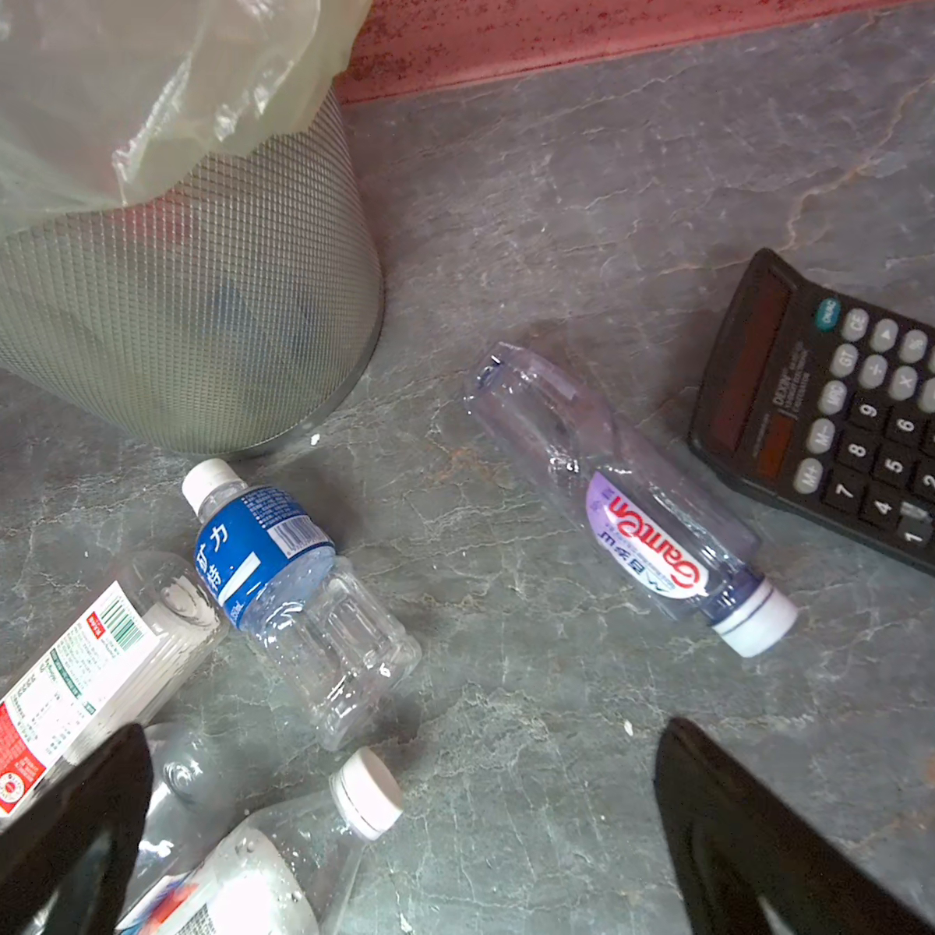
Query: How wide does the bottle located at 667,531 measure?
A. 0.7 cm
B. 1.4 cm
C. 2.6 cm
D. 5.0 cm
Result: D. 5.0 cm
Query: What is the direct line distance between the black calculator located at 859,414 and the bottle located at 667,531?
A. 12.4 cm
B. 43.4 cm
C. 23.2 cm
Result: A. 12.4 cm
